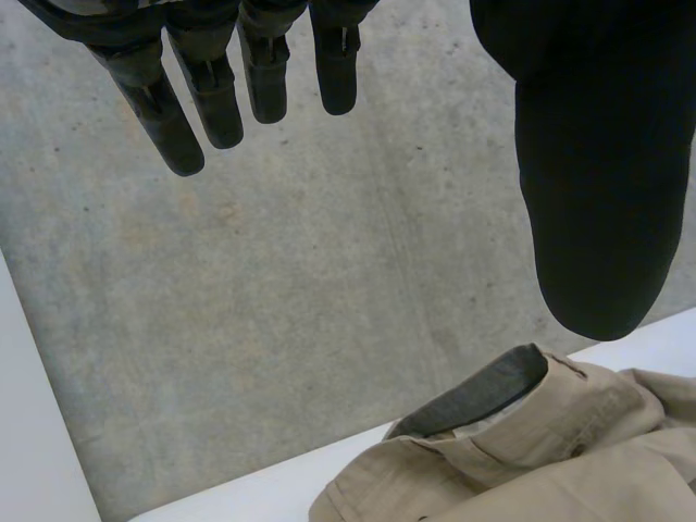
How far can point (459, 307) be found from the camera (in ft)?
2.388

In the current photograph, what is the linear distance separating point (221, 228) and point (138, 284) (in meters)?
0.148

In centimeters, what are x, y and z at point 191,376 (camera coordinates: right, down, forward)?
(-24.3, 17.4, 65.9)

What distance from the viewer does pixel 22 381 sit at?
1.842 ft

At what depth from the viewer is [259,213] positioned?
2.176ft

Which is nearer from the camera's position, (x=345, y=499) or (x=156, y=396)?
(x=345, y=499)

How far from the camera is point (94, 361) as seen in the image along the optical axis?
63.4cm

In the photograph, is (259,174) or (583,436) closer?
(583,436)

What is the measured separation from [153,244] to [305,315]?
0.833 feet

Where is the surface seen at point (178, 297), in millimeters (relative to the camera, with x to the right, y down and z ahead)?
(-260, 50, 650)

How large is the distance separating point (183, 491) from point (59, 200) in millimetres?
479

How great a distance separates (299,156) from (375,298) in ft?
0.849

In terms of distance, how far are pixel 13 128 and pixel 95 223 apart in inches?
6.63

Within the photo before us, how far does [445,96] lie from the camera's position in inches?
27.76

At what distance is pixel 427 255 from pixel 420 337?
0.140 metres

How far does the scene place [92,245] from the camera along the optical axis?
24.60 inches

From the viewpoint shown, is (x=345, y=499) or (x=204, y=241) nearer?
(x=345, y=499)

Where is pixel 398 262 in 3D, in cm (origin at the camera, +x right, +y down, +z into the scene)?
(8.2, -0.3, 70.6)

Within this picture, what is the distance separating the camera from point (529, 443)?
1.261ft

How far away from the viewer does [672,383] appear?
0.441m

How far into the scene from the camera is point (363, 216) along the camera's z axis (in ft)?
2.271
